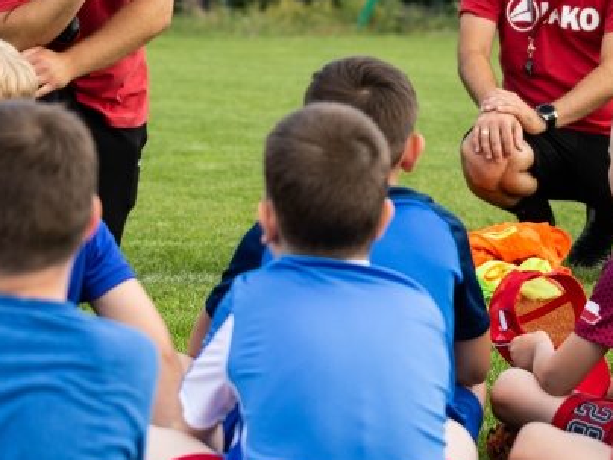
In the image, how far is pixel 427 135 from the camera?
38.2 ft

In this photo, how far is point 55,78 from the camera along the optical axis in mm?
5789

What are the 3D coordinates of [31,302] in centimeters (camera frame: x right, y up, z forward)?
(-42, -11, 267)

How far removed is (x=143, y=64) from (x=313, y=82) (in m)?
2.51

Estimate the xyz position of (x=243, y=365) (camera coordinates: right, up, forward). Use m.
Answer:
(-0.11, -0.24, 3.13)

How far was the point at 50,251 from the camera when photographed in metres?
2.72

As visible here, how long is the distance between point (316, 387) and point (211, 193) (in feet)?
19.7

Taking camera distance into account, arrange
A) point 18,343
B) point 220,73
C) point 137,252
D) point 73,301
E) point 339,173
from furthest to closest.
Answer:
point 220,73
point 137,252
point 73,301
point 339,173
point 18,343

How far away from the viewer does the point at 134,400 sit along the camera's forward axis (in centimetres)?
272

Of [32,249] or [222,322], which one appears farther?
[222,322]

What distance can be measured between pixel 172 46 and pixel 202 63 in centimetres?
275

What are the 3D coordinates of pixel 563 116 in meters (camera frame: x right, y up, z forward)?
(1.03, 0.46, 6.88)

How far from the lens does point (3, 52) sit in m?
4.04

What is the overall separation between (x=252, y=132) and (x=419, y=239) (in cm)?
793

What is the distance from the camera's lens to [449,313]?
376 centimetres

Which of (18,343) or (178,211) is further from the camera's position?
(178,211)

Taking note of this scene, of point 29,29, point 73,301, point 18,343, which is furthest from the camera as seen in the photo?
point 29,29

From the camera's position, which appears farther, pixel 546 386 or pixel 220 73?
pixel 220 73

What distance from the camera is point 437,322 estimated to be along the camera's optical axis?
3190mm

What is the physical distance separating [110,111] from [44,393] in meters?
3.77

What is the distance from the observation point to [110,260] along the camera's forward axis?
3883mm

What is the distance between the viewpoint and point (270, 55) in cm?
1889

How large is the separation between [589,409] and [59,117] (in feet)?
5.87
